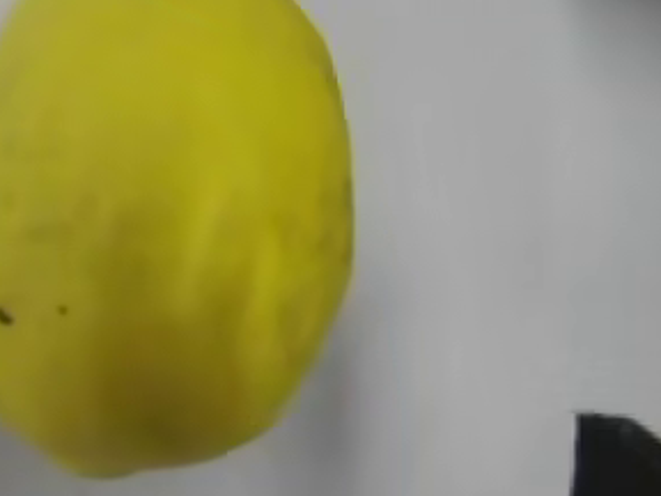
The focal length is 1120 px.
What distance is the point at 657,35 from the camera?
231 mm

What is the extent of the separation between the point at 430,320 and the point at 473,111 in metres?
0.04

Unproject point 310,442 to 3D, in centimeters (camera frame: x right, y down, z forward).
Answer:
(-0.4, 3.7, 21.9)

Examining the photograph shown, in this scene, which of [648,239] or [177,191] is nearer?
[177,191]

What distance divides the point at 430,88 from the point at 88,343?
0.326 ft

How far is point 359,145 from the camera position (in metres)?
0.21

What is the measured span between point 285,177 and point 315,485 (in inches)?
3.60

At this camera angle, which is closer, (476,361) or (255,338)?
(255,338)

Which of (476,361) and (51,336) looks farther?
(476,361)

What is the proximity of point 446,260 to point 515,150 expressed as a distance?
0.03 meters

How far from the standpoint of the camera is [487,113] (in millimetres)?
221

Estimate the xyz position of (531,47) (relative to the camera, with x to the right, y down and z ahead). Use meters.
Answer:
(0.039, -0.039, 0.222)

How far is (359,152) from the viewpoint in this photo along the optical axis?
21.3 centimetres

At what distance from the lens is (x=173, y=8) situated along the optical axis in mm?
147

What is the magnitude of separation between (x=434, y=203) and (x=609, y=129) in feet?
0.13

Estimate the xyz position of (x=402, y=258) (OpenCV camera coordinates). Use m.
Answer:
(0.014, 0.002, 0.220)

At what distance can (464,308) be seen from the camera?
226 mm

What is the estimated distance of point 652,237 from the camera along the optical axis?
0.784 feet

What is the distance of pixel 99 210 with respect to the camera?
13.8 cm

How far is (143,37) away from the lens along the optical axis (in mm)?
144

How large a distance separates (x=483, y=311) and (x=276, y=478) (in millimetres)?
52
